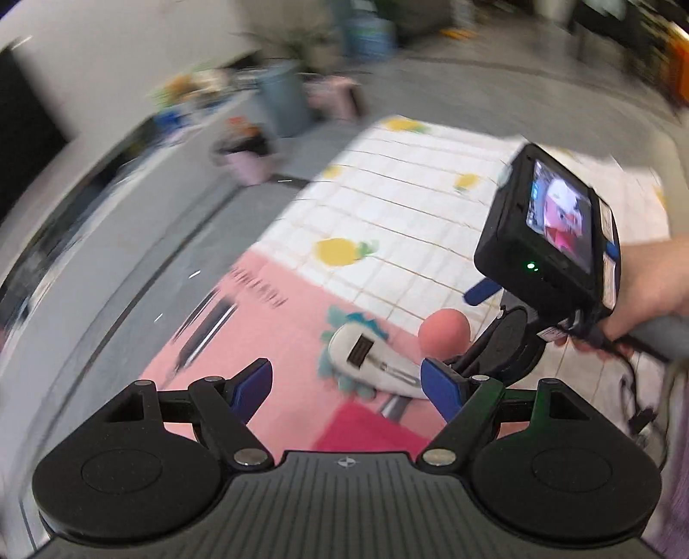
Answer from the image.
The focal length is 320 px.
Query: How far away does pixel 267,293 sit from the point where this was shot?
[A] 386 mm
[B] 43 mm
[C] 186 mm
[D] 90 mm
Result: A
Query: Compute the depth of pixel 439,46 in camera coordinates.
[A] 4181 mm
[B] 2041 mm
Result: B
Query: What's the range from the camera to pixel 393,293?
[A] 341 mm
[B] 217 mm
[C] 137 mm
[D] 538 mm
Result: A
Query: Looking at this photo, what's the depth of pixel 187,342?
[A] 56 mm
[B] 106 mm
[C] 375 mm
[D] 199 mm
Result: C
